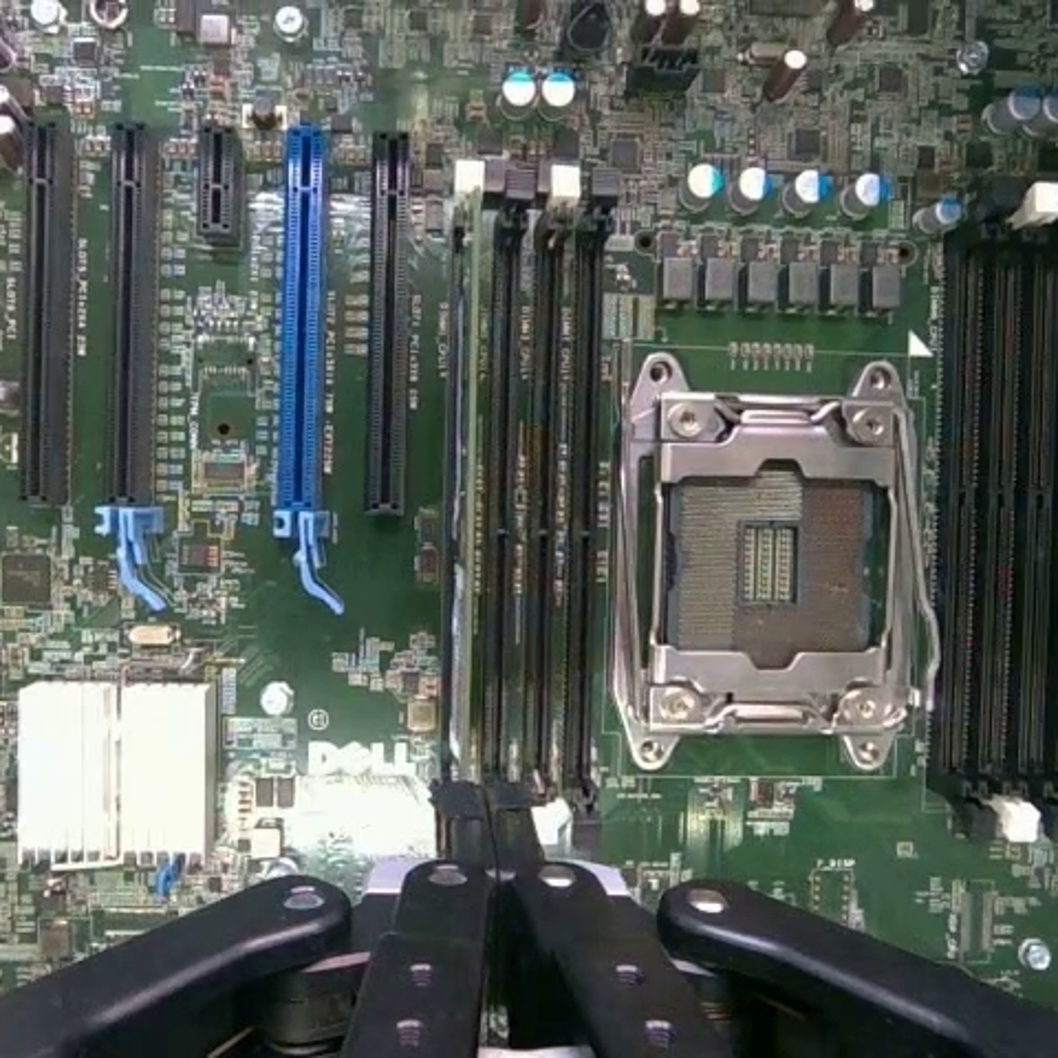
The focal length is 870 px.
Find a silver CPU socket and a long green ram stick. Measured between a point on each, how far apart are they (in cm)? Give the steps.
Silver CPU socket: at (768, 565), depth ~ 21.6 cm
Long green ram stick: at (455, 486), depth ~ 21.5 cm
Gap across the image ~ 8.1 cm
Depth gap = 21.6 - 21.5 = 0.1 cm
Straight-line distance = sqrt(gap across the image**2 + depth gap**2) = sqrt(8.1**2 + 0.1**2) = 8.1 cm
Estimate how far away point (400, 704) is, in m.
0.22
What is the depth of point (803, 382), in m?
0.22
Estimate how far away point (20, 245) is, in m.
0.21
